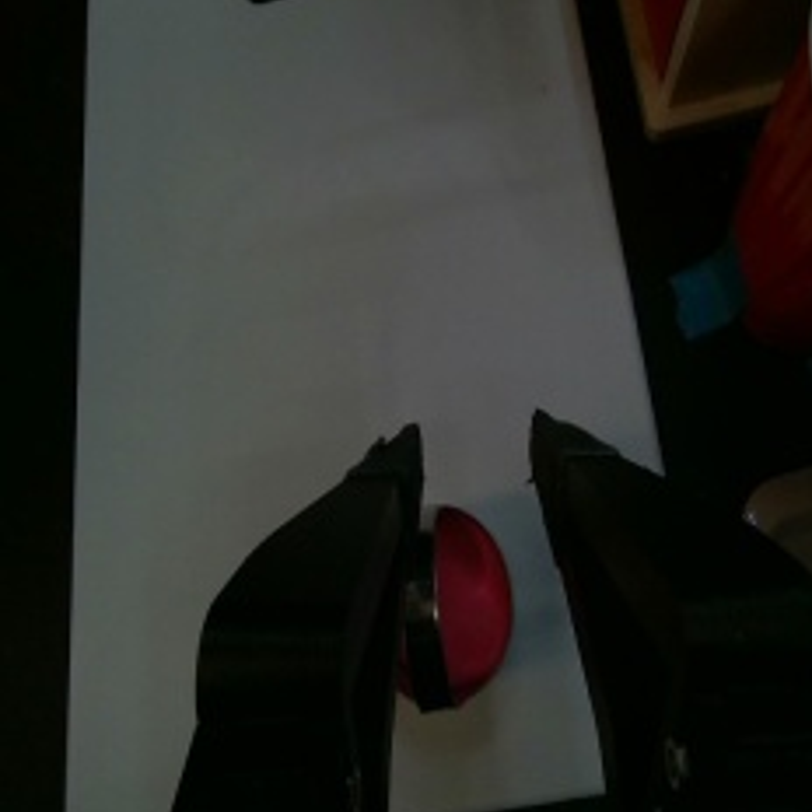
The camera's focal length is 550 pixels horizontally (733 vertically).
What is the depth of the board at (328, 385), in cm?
24.7
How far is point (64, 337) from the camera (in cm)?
25.7
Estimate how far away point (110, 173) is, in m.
0.270
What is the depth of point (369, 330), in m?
0.241
